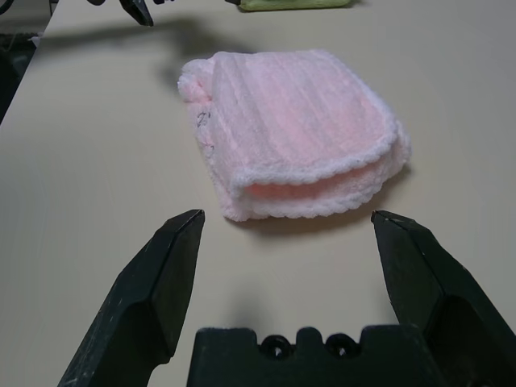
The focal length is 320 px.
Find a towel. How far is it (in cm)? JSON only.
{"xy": [298, 140], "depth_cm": 19.5}
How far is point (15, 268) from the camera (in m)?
0.176
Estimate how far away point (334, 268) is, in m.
0.175
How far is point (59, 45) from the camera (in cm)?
36.1
